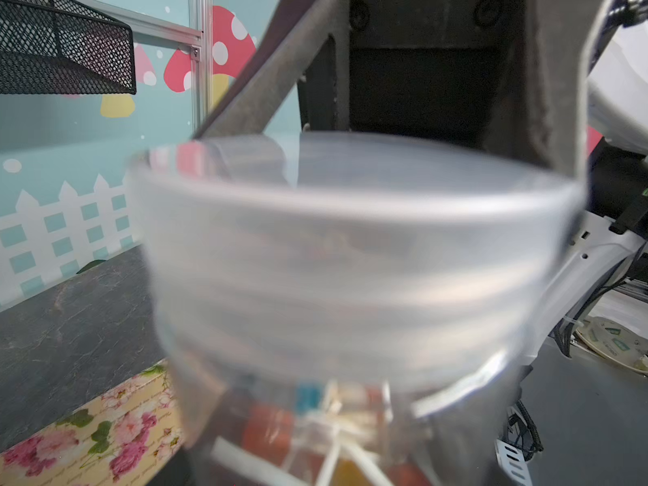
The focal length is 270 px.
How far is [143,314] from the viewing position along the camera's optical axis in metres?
0.500

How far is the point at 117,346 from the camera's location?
43.8 cm

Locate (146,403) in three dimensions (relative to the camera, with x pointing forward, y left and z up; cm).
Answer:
(37.4, 23.7, -20.1)

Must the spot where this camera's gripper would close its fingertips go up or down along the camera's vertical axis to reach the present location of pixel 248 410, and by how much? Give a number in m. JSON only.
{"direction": "up", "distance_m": 0.019}

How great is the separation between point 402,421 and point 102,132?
712 millimetres

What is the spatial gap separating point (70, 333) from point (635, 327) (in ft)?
4.186

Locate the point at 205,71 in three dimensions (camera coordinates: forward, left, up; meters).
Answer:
(0.706, 0.309, 0.421)

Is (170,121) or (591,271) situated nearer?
(591,271)

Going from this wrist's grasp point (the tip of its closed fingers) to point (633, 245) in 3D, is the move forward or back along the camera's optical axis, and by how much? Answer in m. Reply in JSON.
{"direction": "forward", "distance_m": 0.175}

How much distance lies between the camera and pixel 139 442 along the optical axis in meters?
0.338

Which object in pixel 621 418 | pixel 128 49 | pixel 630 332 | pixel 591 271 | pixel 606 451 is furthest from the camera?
pixel 630 332

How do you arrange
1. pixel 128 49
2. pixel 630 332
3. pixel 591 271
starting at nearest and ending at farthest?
pixel 591 271, pixel 128 49, pixel 630 332

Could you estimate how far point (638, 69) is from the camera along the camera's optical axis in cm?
15.9

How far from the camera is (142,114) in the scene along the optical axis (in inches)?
24.22

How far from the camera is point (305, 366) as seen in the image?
5.1 cm

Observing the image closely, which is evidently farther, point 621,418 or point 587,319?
point 587,319

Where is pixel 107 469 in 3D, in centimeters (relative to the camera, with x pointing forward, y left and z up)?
(31.4, 24.0, -23.5)

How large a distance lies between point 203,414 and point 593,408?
0.746 metres

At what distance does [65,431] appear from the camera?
1.095ft

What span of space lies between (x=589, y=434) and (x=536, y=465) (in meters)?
0.146

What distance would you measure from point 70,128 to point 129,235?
25.4cm

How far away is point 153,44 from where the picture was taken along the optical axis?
58.7cm

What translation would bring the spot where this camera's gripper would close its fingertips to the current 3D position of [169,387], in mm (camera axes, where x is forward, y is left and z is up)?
(301, 222, -145)

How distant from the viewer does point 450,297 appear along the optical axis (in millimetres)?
65

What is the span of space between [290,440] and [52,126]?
2.184 ft

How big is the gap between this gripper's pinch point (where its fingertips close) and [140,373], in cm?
43.6

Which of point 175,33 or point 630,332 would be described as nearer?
point 175,33
